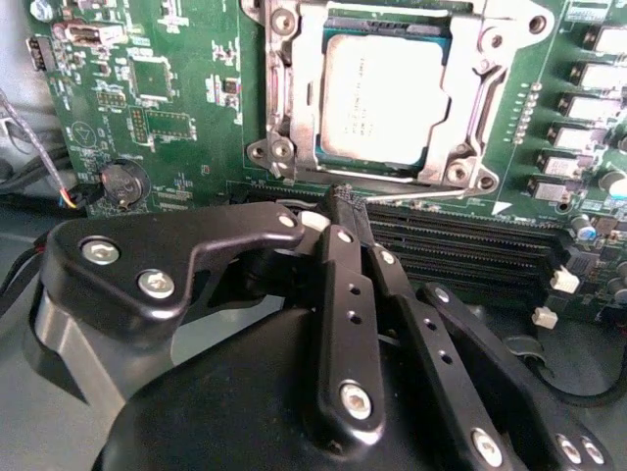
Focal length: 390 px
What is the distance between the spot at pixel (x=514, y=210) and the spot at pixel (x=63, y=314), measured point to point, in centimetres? 15.7
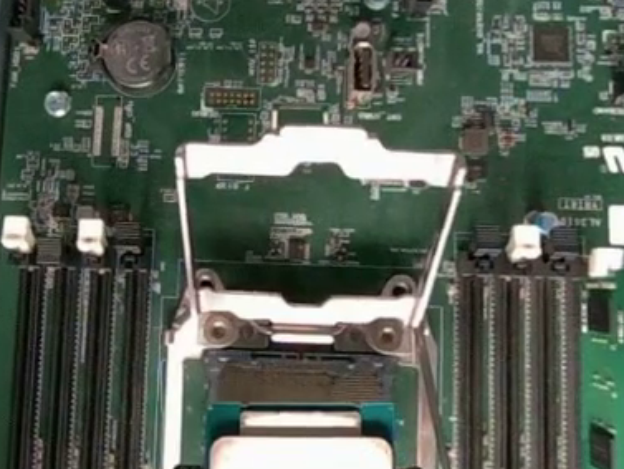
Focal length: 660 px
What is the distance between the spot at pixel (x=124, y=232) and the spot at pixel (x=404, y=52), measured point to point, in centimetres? 9.6
